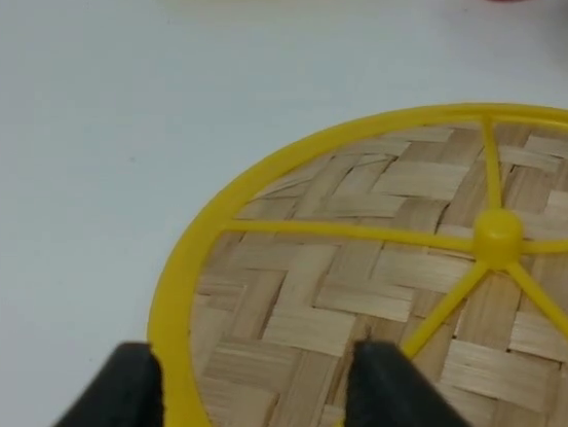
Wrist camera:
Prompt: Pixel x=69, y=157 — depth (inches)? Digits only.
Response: 16.9

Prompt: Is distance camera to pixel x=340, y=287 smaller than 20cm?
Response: No.

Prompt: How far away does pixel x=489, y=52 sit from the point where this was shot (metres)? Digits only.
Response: 0.472

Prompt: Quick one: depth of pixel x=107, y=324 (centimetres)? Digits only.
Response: 34.7

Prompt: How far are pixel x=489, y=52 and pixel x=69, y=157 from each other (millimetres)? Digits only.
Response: 216

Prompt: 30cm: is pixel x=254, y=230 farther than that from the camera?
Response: Yes.

